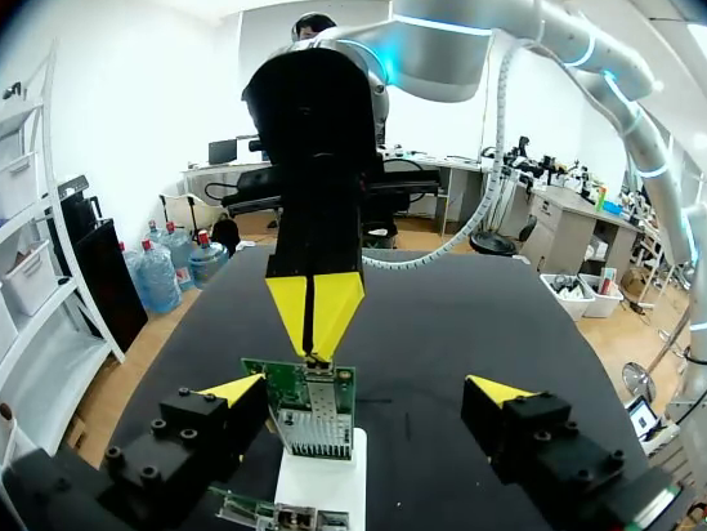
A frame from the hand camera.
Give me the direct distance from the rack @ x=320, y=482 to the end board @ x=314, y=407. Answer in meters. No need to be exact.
0.11 metres.

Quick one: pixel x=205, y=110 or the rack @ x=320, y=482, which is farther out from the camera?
Pixel x=205, y=110.

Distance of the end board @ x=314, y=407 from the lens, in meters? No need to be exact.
0.15 metres.

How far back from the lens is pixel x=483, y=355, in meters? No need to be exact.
0.33 metres.

